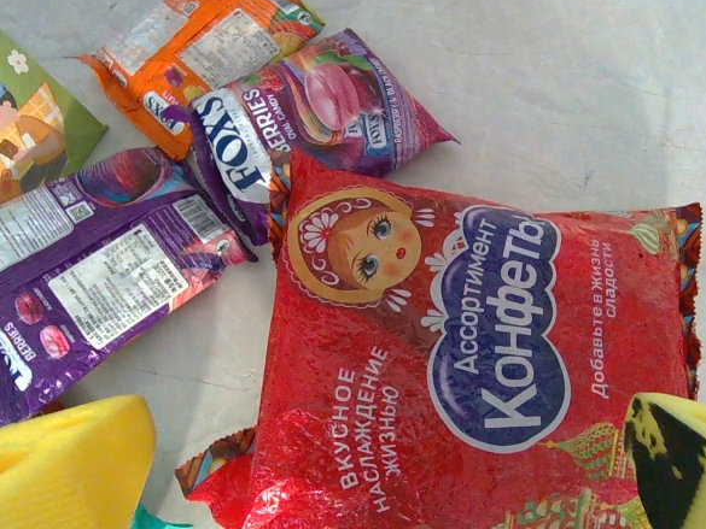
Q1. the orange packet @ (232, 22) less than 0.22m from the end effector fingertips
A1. no

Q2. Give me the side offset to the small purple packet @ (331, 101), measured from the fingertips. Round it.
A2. 0.04m left

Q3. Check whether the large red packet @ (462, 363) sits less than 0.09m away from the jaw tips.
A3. no

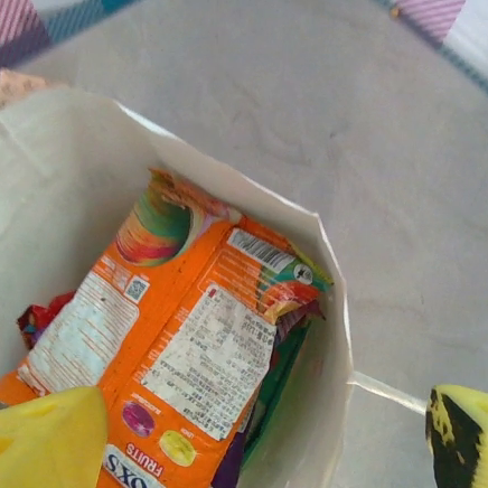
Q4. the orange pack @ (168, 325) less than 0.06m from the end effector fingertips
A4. no

